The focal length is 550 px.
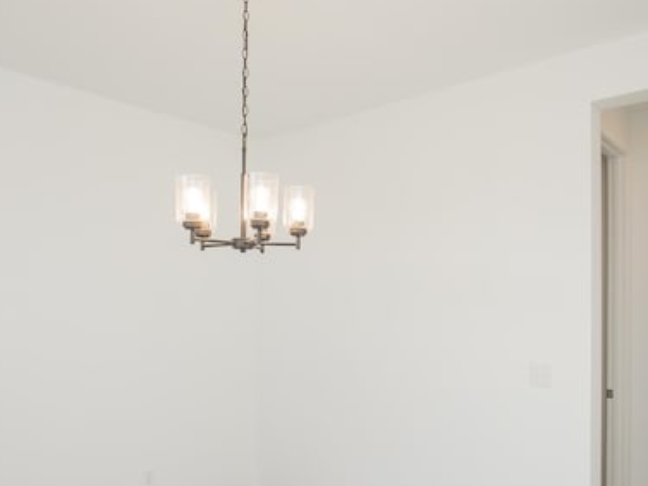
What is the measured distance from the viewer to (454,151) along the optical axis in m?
3.19

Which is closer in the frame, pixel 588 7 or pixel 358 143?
pixel 588 7

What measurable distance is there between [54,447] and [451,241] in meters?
2.60

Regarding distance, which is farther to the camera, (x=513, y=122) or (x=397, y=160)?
(x=397, y=160)

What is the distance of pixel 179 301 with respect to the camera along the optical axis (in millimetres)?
3933

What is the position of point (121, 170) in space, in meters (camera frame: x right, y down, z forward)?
(-1.29, -0.45, 3.68)

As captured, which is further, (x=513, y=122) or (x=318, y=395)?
(x=318, y=395)

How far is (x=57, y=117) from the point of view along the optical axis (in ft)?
11.2

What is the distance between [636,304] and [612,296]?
0.51ft

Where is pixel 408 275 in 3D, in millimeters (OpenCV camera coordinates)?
(537, 209, 3390)

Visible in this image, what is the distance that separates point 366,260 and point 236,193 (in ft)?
4.18

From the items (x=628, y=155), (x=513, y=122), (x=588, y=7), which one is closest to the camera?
(x=588, y=7)

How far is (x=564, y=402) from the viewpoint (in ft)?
8.56

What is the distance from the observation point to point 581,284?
2587 millimetres

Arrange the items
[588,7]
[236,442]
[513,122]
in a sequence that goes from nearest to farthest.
[588,7]
[513,122]
[236,442]

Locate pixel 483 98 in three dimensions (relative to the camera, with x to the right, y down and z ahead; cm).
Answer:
(91, -81, 307)

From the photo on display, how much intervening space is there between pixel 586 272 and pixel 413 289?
1079mm

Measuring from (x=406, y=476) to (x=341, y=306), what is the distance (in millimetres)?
1190

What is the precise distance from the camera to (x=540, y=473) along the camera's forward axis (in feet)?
8.76

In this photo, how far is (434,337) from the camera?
321 centimetres

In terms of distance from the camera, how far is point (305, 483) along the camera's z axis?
391cm

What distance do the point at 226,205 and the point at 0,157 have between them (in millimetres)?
1475

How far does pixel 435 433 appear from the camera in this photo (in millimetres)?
3152
